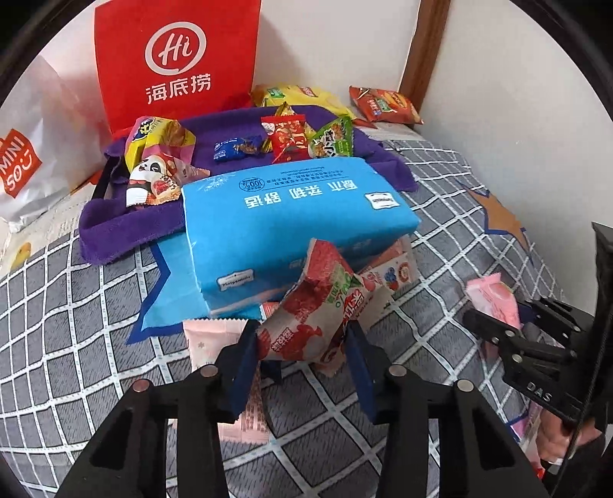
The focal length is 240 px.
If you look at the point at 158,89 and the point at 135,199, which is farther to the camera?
the point at 158,89

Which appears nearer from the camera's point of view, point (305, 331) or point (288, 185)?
point (305, 331)

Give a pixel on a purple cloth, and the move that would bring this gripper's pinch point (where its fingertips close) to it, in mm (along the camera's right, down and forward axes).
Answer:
(114, 229), offset (-146, -63, 10)

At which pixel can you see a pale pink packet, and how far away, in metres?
(215,337), 0.129 metres

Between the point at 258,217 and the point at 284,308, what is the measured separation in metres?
0.055

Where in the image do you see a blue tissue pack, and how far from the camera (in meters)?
(295, 218), 0.132 meters

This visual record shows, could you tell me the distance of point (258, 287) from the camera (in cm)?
12.9

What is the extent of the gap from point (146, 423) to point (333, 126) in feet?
0.920

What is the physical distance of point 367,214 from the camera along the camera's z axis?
14.5 cm

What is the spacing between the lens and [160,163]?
0.524 ft

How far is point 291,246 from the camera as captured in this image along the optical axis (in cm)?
12.4

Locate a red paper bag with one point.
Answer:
(176,57)

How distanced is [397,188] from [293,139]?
13.6cm

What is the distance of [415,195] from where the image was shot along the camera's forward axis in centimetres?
26.8

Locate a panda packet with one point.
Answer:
[153,184]

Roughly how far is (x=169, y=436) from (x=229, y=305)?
95 millimetres

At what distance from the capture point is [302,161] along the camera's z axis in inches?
6.60

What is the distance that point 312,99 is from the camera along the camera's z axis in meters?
0.348

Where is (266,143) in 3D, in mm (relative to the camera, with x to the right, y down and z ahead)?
(-43, -149, 259)

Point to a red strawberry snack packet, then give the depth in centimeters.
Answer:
(322, 306), 10.4 centimeters

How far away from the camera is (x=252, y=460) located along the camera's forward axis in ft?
0.325

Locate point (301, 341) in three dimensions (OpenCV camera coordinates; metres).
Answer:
(0.000, 0.035, 0.105)

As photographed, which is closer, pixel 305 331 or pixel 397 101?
pixel 305 331
